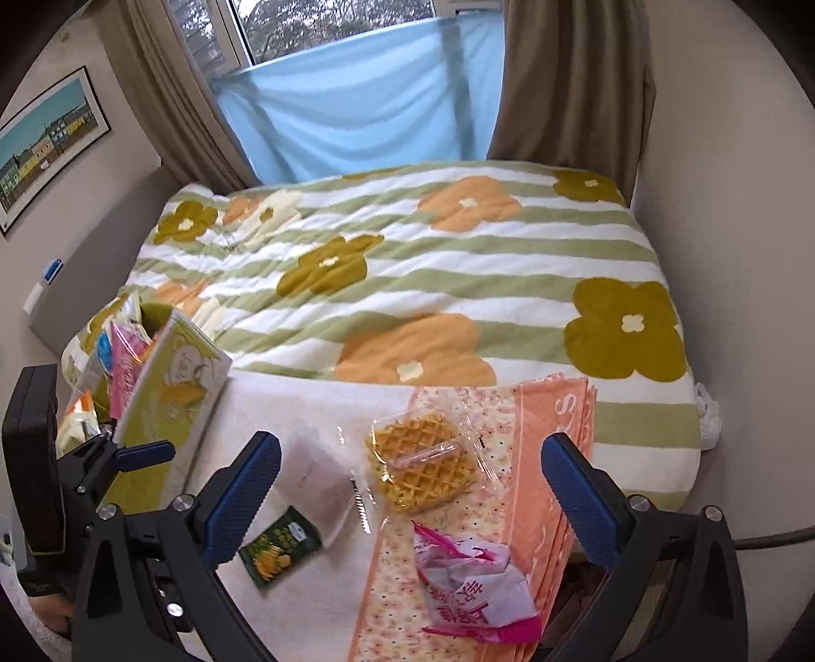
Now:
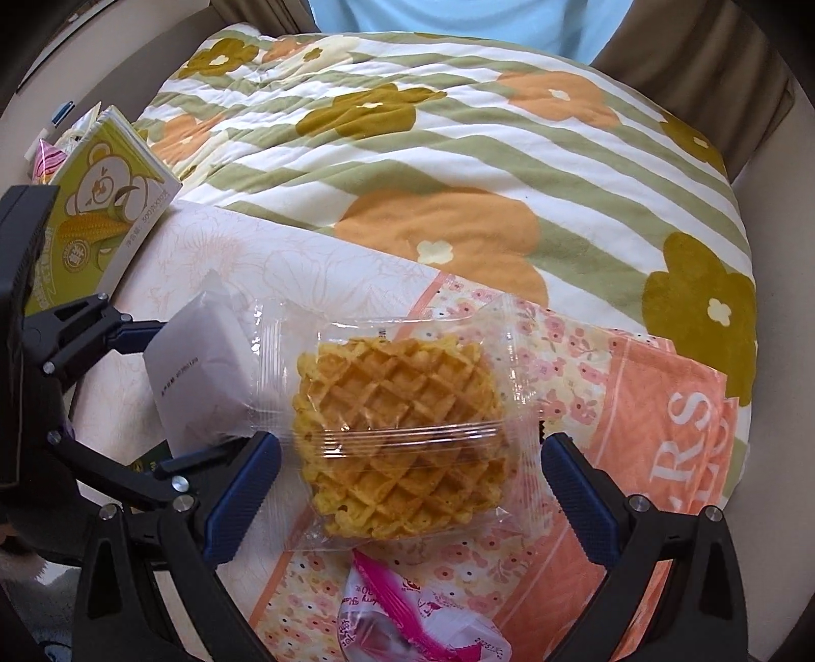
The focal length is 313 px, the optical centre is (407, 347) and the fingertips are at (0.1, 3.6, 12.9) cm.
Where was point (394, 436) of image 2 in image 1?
[413, 458]
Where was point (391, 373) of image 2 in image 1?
[406, 434]
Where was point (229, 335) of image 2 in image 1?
[322, 447]
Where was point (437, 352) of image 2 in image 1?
[423, 421]
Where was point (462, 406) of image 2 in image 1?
[439, 439]
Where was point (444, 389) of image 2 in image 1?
[430, 434]
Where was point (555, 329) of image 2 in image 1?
[481, 395]
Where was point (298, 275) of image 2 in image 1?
[343, 407]
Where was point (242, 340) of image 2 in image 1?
[328, 446]
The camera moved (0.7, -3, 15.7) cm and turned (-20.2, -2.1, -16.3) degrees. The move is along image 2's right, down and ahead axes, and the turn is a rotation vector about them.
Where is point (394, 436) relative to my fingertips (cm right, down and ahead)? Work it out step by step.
In image 1: (413, 458)
Lens distortion: too large to triangulate
Depth by eye ≈ 10.6 cm
Right of the camera = (x − centre x) × depth ÷ focal length = (394 − 407) × 10.6 ÷ 313 = -0.4 cm
Down from the camera = (y − centre y) × depth ÷ focal length = (436 − 347) × 10.6 ÷ 313 = 3.0 cm
Offset = (right, down, depth) − fingertips = (-0.4, 3.0, 10.6) − (0.1, 3.6, 12.9) = (-0.5, -0.6, -2.3) cm
Between the fingers? maybe
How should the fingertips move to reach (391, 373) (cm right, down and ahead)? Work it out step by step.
In image 1: (406, 434)
Lens distortion: too large to triangulate
Depth by eye ≈ 11.2 cm
Right of the camera = (x − centre x) × depth ÷ focal length = (391 − 407) × 11.2 ÷ 313 = -0.6 cm
Down from the camera = (y − centre y) × depth ÷ focal length = (373 − 347) × 11.2 ÷ 313 = 0.9 cm
Offset = (right, down, depth) − fingertips = (-0.6, 0.9, 11.2) − (0.1, 3.6, 12.9) = (-0.7, -2.7, -1.7) cm
Between the fingers? no
